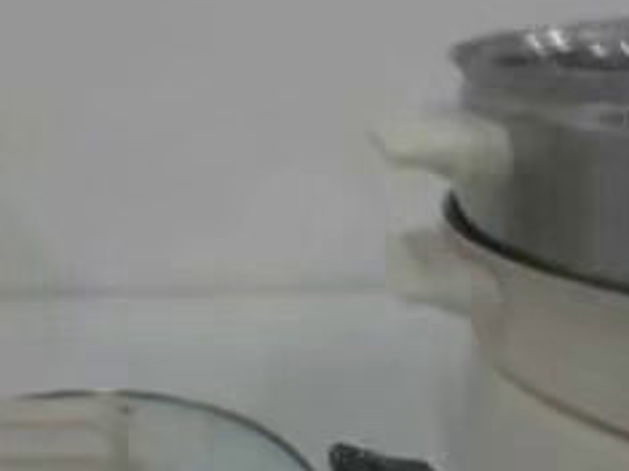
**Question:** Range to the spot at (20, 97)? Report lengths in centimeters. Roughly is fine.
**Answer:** 70 centimeters

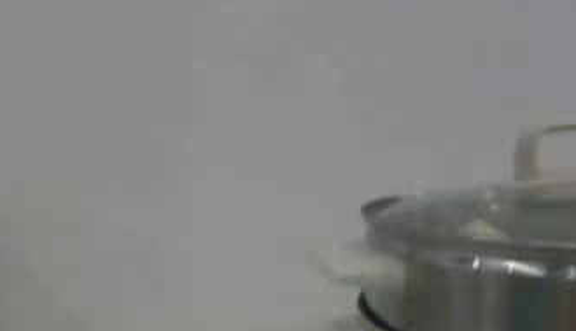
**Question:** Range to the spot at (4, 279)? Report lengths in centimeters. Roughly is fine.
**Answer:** 69 centimeters

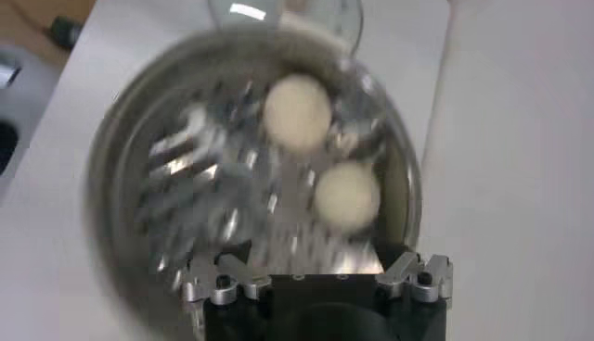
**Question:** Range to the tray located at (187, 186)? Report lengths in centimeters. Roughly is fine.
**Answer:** 31 centimeters

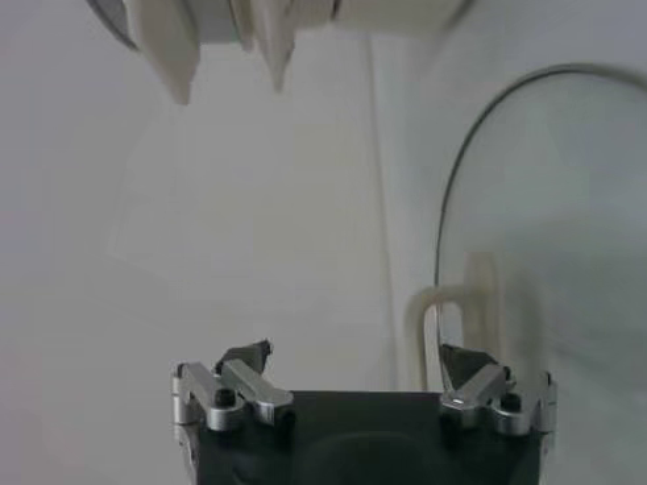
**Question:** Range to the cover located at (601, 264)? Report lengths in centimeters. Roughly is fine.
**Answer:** 18 centimeters

